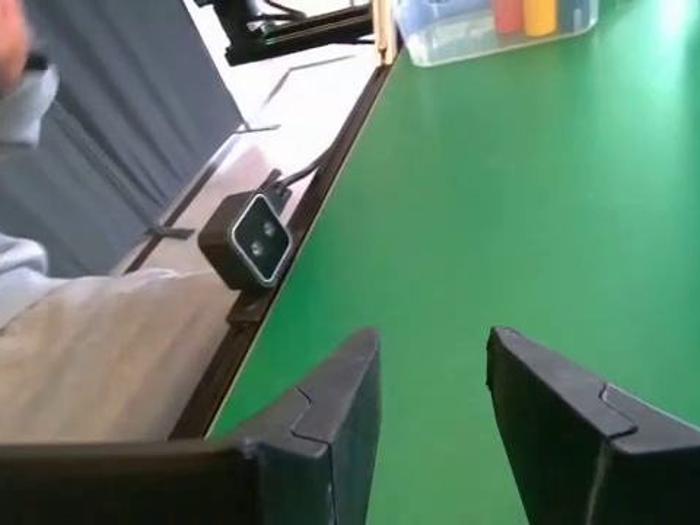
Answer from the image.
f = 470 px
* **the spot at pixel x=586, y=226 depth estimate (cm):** 25.1
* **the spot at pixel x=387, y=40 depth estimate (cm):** 51.9
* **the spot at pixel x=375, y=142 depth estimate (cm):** 40.0
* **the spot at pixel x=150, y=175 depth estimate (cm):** 221.1
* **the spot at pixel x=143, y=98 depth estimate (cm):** 217.7
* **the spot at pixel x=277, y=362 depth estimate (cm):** 26.1
